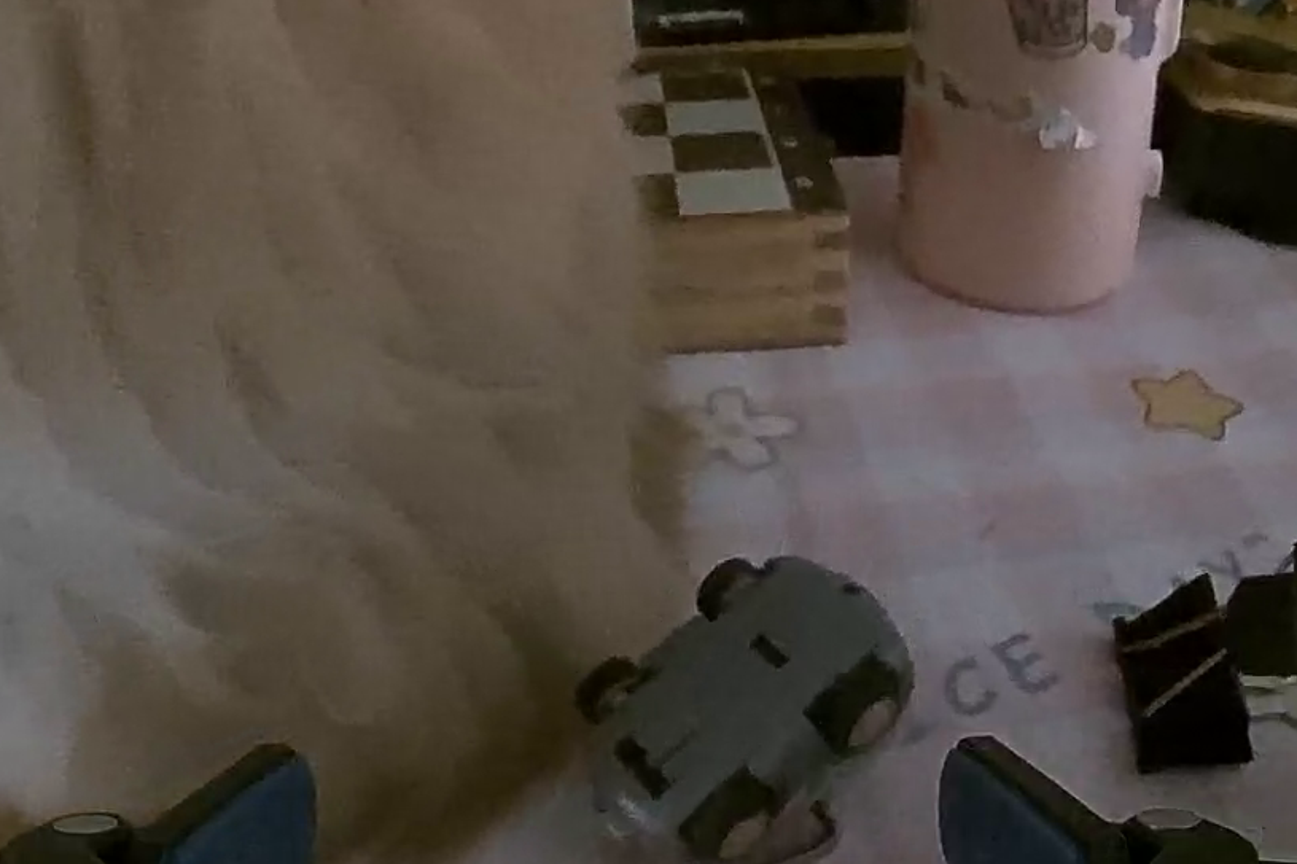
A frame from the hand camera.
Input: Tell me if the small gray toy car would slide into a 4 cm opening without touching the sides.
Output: No.
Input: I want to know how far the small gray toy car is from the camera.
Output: 20.7 cm.
